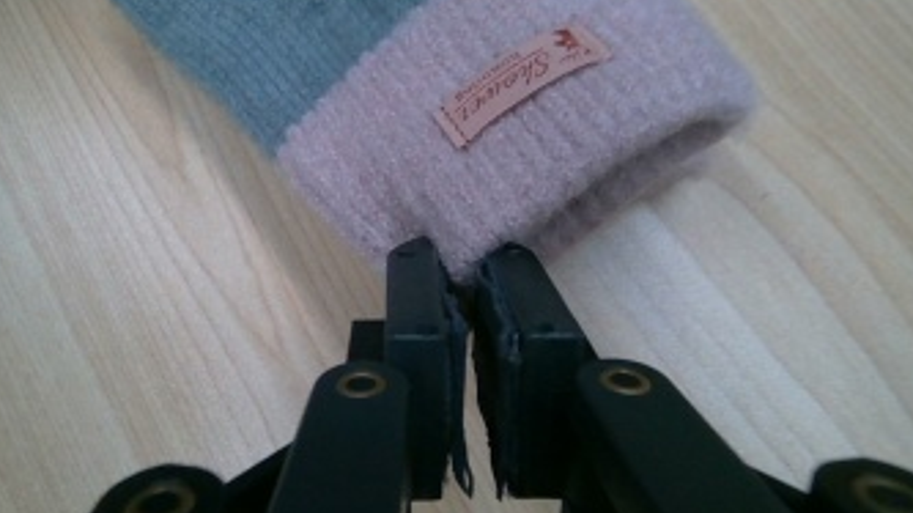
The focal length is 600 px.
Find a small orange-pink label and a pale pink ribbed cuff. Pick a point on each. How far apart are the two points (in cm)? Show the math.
Small orange-pink label: at (560, 50), depth ~ 11.0 cm
Pale pink ribbed cuff: at (604, 130), depth ~ 10.6 cm
Gap across the image ~ 1.7 cm
Depth gap = 11.0 - 10.6 = 0.4 cm
Distance = sqrt(gap across the image**2 + depth gap**2) = sqrt(1.7**2 + 0.4**2) = 1.7 cm
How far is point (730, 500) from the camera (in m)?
0.051
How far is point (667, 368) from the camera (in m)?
0.135
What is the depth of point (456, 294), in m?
0.096
